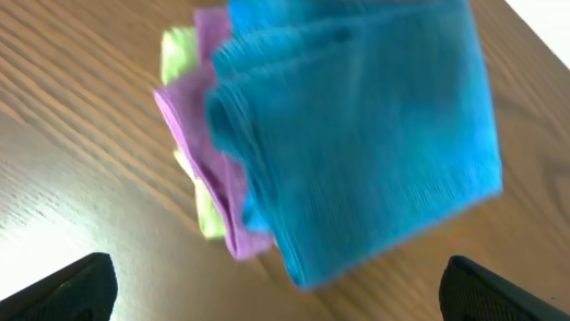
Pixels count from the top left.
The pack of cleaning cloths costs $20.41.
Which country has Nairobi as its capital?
Nairobi is the capital of Kenya.
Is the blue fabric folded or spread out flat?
Folded.
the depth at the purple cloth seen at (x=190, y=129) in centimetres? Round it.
18 centimetres.
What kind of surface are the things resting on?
They are resting on a brown surface that looks like wood.
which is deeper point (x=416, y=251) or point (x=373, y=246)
Point (x=416, y=251).
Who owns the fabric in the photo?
Can't tell from the photo.
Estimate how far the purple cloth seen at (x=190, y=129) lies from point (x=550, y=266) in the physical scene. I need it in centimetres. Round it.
42 centimetres.
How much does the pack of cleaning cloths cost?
$20.41
